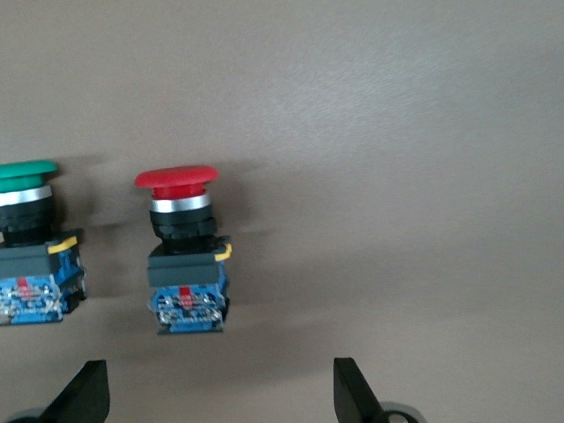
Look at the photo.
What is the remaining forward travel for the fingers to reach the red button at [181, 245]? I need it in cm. 2.8 cm
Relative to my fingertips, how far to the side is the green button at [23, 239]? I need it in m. Left by 0.098 m
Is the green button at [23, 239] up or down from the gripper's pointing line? Up
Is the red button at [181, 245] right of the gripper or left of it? Left
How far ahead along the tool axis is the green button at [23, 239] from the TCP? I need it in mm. 31 mm
